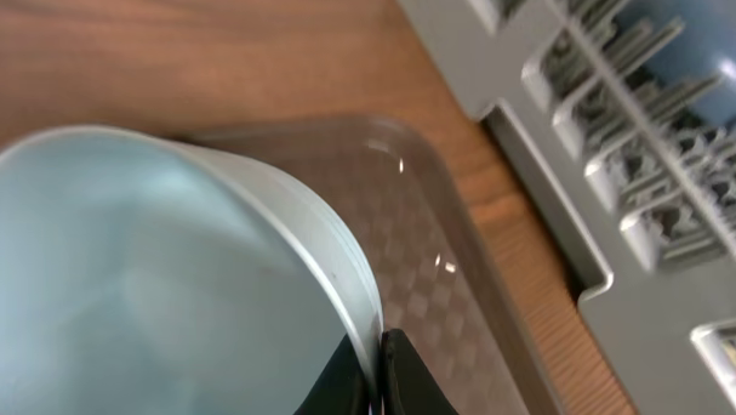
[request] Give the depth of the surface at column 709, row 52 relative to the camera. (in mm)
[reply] The distance between the lens and the surface at column 709, row 52 is 329 millimeters.
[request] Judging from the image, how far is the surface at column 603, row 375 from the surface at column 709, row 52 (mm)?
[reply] In the real scene, the surface at column 603, row 375 and the surface at column 709, row 52 are separated by 287 millimeters, point to point.
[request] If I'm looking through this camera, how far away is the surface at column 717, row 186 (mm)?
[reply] The surface at column 717, row 186 sits 378 millimeters from the camera.
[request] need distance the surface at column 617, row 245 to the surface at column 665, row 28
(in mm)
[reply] The distance of the surface at column 617, row 245 from the surface at column 665, row 28 is about 214 millimeters.
